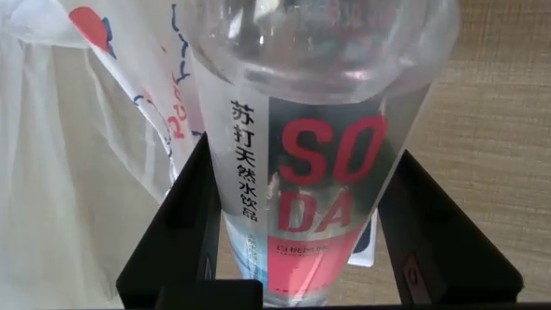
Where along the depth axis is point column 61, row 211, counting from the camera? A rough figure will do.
Around 27 centimetres.

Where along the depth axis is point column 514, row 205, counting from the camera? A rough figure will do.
Around 22 centimetres.

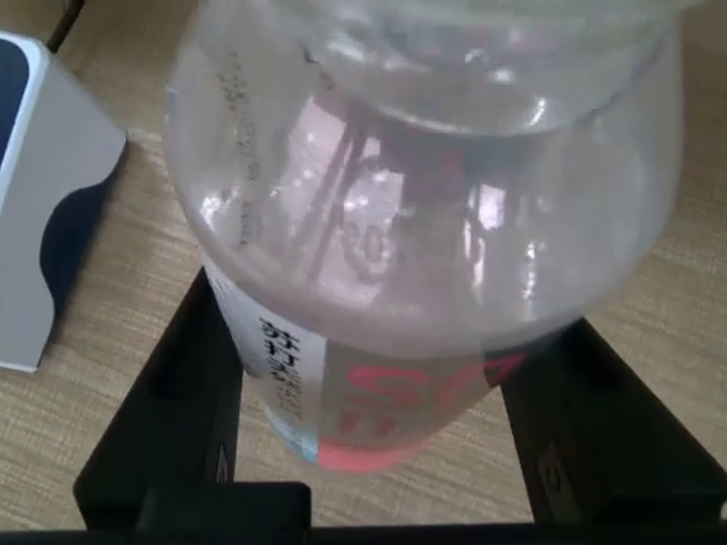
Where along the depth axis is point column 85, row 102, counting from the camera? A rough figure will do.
Around 17 centimetres.

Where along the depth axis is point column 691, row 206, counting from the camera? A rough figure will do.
Around 24 centimetres.

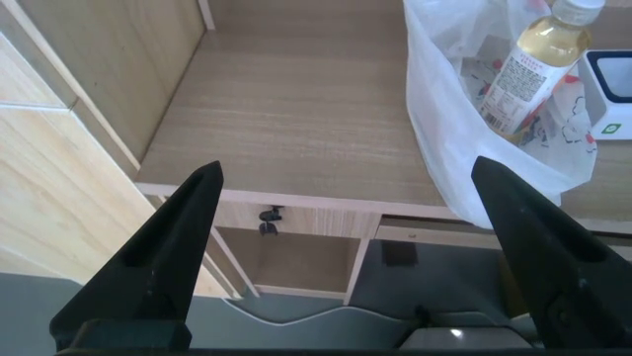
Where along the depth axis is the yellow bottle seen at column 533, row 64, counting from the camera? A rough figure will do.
Around 36 centimetres.

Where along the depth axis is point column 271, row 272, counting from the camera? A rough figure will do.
Around 95 centimetres.

